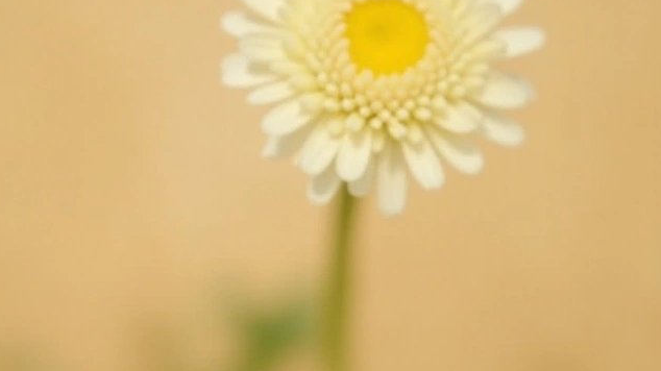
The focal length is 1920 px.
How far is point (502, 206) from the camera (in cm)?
33.5
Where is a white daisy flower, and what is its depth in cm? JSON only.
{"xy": [380, 51], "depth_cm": 24.5}
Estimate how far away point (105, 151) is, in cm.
34.2
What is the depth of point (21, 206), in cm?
34.0
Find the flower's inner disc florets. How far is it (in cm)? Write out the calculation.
Pixel: (385, 34)
Edge pixels: (344, 26), (426, 44)
Apparent size = √((426 - 344)² + (44 - 26)²) = 84 px
Actual size ≈ 1.1 cm
Depth = focal length · actual size / apparent size = 1920 · 1.1 / 84 = 25.1 cm
